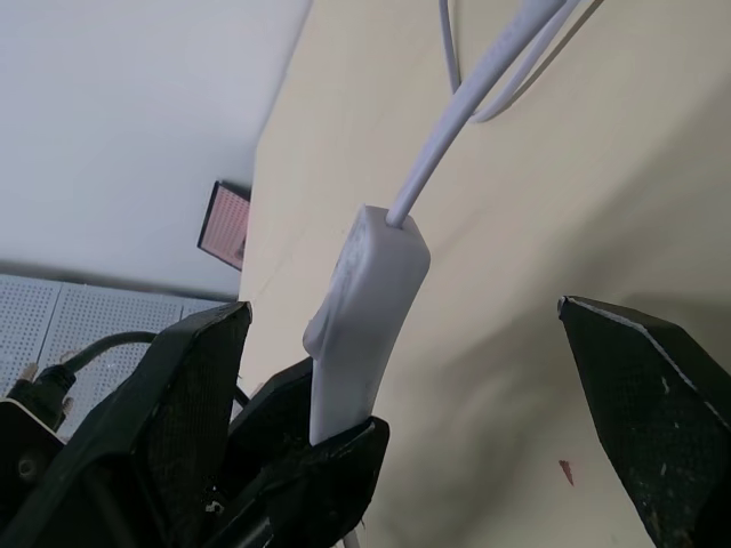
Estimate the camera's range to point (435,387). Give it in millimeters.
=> From where the picture was taken, point (435,387) is about 188 millimeters away.
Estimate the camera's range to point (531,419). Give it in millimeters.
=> From where the picture was taken, point (531,419) is about 139 millimeters away.
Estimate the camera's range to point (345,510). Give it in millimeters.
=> From where the picture was taken, point (345,510) is about 106 millimeters away.
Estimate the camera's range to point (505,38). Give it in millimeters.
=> From where the picture was taken, point (505,38) is about 72 millimeters away.
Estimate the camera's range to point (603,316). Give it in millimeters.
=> From where the picture was taken, point (603,316) is about 84 millimeters away.
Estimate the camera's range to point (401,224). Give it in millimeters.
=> From where the picture was taken, point (401,224) is about 95 millimeters away.
